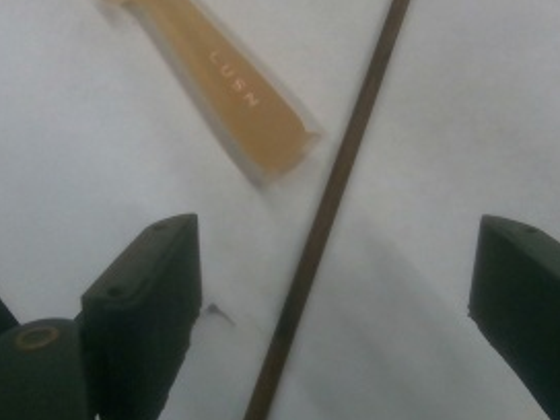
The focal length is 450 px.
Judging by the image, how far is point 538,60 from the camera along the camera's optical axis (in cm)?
14.0

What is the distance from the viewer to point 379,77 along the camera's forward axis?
0.139m

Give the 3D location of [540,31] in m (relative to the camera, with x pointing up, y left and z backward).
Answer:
(0.058, -0.084, -0.141)

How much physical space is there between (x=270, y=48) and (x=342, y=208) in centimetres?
5.5

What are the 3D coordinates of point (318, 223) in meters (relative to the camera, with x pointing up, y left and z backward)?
(-0.004, -0.012, -0.134)

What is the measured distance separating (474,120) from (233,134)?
0.075 meters

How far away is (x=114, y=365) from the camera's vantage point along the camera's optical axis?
6.7 cm

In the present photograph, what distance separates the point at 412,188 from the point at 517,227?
0.166 feet

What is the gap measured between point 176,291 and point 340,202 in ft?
0.219

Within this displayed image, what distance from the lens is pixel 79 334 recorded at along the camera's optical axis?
0.067 m

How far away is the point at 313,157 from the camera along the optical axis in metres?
0.137

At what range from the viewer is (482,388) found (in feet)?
0.424

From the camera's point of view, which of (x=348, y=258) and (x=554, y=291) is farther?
(x=348, y=258)

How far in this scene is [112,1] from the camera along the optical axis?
0.451 feet

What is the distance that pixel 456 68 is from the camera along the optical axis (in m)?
0.140

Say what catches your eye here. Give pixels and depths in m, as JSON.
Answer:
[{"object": "amber plastic spoon", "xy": [215, 79], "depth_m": 0.124}]

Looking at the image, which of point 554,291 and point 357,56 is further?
point 357,56
